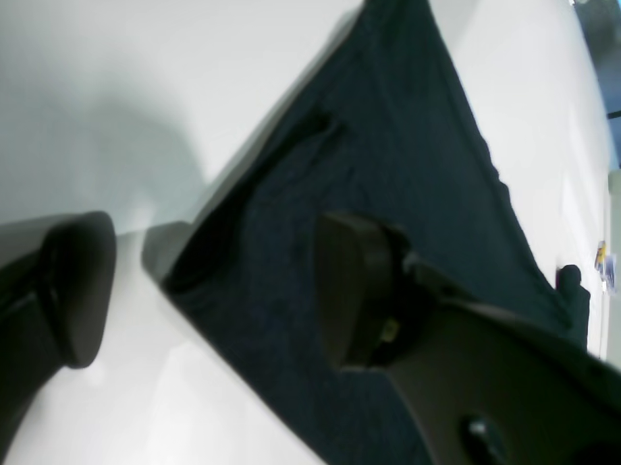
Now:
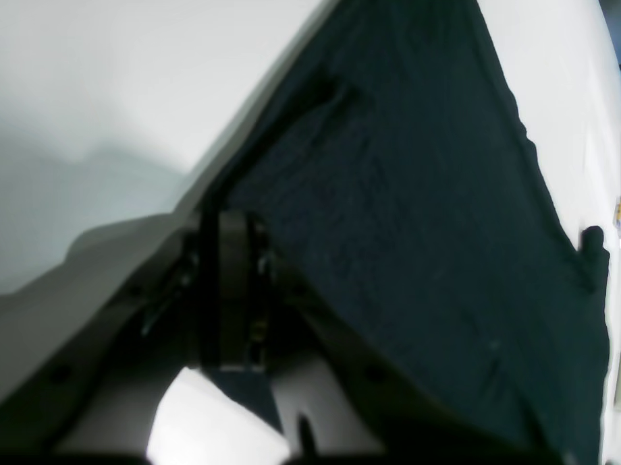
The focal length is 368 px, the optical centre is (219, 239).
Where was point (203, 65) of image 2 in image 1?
[224, 98]
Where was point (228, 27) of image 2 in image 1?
[246, 70]
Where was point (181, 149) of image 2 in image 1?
[204, 165]
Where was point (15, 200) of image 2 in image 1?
[70, 196]
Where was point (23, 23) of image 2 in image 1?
[87, 58]
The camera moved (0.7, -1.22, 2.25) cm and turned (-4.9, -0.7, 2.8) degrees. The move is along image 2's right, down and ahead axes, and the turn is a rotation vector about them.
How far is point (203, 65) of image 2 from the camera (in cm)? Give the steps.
Same point in image 1: (224, 98)
Lens distortion: small
Corrected for the turn = (224, 98) rotated by (4.9, 0.7, -2.8) degrees = (221, 60)
Shift in x = 221 − 203 = 18 px
Pixels from centre = 221 − 219 = 2 px
Depth = (focal length × move right − pixels from centre × move ahead) ÷ shift = (368 × 0.7 − 2 × 2.25) ÷ 18 = (257.6 − 4.5) ÷ 18 = 253.1 ÷ 18 = 14.1 cm
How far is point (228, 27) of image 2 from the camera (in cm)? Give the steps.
Same point in image 1: (246, 70)
Lens distortion: small
Corrected for the turn = (246, 70) rotated by (4.9, 0.7, -2.8) degrees = (242, 29)
Shift in x = 242 − 228 = 14 px
Pixels from centre = 242 − 219 = 23 px
Depth = (focal length × move right − pixels from centre × move ahead) ÷ shift = (368 × 0.7 − 23 × 2.25) ÷ 14 = (257.6 − 51.75) ÷ 14 = 205.85 ÷ 14 = 14.7 cm
